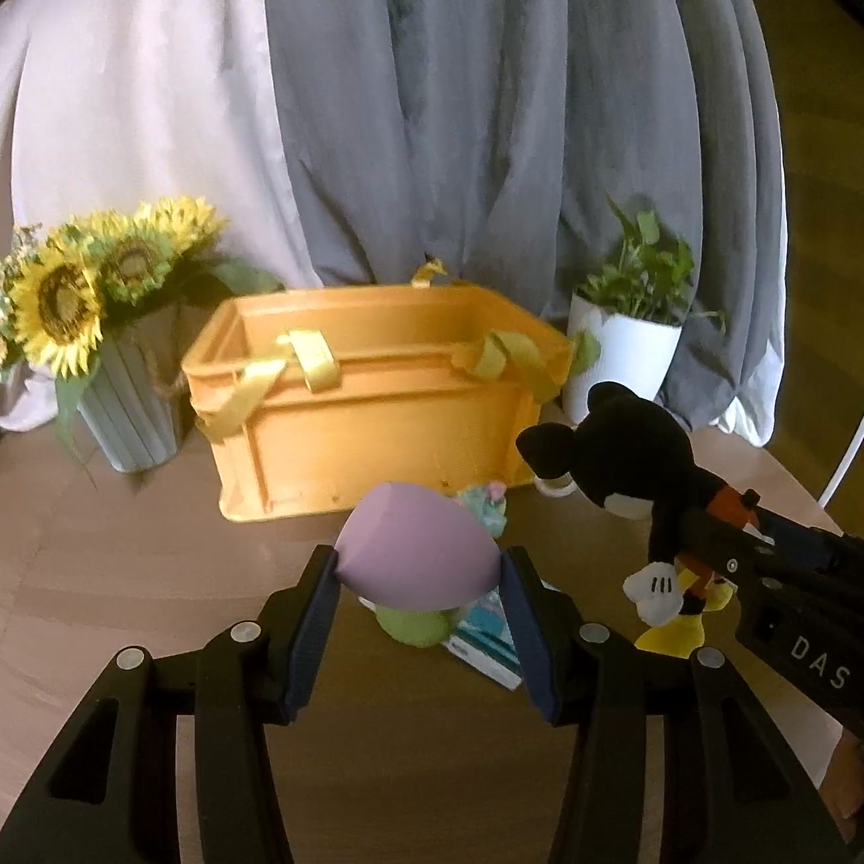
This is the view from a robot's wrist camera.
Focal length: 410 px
### In the real world, how wide is the pink egg-shaped sponge at (415,550)? Measure in metres.
About 0.046 m.

### If I drew a straight line from the white pot at (636,349) to the pink egg-shaped sponge at (415,550), how long would it be? Measure in metres.
About 0.381 m.

### Estimate the camera's range to the orange plastic bin at (407,415). Measure in metres.
About 0.302 m.

